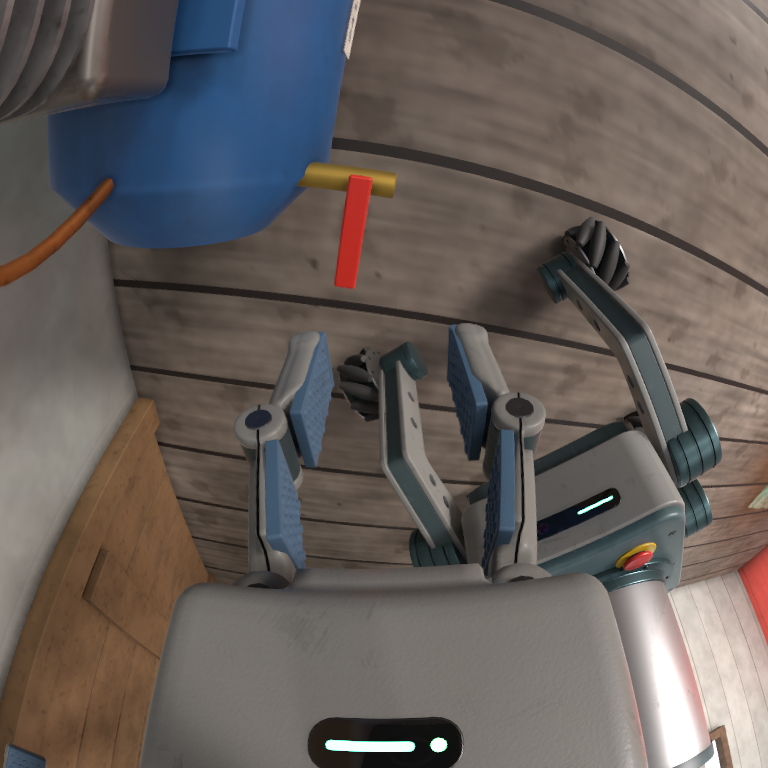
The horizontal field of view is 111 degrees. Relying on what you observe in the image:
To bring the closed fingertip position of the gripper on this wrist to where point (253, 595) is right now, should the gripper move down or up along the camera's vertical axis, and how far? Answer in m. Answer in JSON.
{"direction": "down", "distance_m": 0.035}

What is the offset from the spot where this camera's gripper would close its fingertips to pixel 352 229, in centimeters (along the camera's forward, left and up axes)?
(12.3, 2.4, 10.5)

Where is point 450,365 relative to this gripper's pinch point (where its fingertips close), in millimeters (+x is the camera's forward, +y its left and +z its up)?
(4, -22, 4)

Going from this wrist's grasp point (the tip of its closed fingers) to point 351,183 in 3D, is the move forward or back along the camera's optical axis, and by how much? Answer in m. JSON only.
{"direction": "forward", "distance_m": 0.103}

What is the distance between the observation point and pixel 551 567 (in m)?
0.323

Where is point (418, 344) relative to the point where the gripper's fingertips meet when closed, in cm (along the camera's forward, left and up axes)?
(50.0, -5.4, 6.2)

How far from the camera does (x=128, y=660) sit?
0.556m

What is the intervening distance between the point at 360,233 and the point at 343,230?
12mm

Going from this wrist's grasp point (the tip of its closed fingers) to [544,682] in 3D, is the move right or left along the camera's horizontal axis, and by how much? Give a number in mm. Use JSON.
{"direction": "right", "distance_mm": 19}

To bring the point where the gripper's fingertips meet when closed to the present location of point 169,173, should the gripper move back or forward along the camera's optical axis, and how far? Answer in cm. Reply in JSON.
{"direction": "forward", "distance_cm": 4.9}

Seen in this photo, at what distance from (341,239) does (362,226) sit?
0.018m

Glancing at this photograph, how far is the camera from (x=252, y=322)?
60.6 cm

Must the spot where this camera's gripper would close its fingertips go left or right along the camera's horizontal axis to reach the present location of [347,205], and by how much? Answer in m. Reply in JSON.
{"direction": "left", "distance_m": 0.027}

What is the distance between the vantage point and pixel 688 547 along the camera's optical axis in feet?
4.121

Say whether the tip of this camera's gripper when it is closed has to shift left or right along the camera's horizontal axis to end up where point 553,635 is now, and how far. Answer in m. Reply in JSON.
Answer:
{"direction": "right", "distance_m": 0.022}

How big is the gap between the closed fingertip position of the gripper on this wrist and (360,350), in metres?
0.510

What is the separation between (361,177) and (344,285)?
0.268 ft

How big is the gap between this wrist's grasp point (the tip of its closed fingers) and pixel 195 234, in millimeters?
204

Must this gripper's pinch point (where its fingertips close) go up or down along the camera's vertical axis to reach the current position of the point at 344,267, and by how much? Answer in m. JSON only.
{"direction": "up", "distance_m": 0.082}

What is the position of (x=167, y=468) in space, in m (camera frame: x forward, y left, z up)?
(0.835, 0.518, -0.202)
